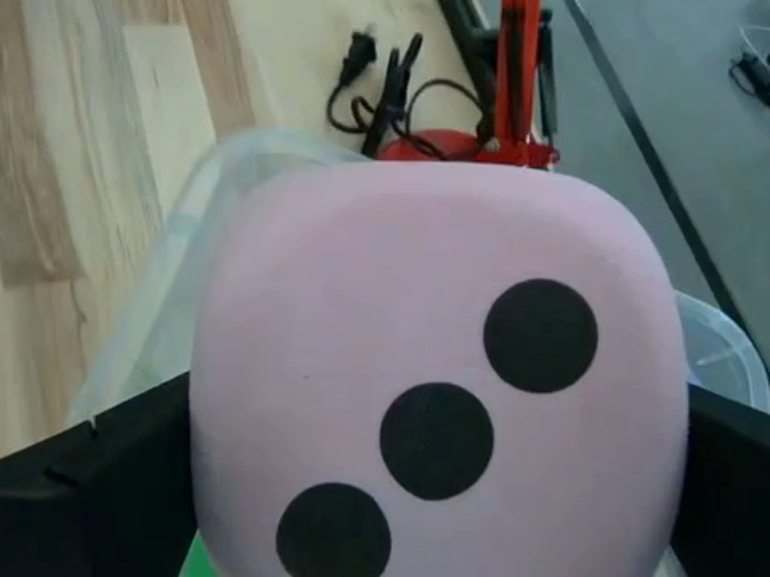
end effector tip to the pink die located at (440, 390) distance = 3.6 centimeters
